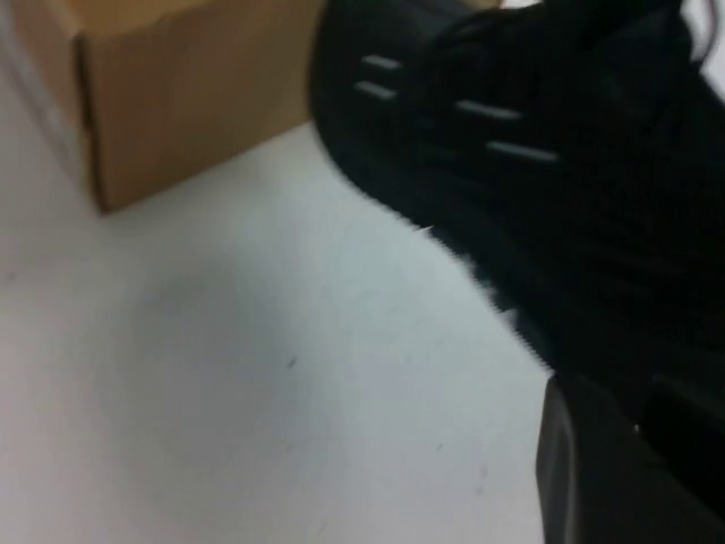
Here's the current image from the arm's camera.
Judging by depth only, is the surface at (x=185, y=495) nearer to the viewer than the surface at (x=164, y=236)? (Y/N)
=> Y.
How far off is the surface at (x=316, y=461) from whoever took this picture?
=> 36.5 cm.
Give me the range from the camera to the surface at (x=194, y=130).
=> 39.4 cm.
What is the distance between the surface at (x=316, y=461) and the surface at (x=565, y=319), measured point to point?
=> 17.6 cm.
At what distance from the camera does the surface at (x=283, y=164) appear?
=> 44.9 cm.
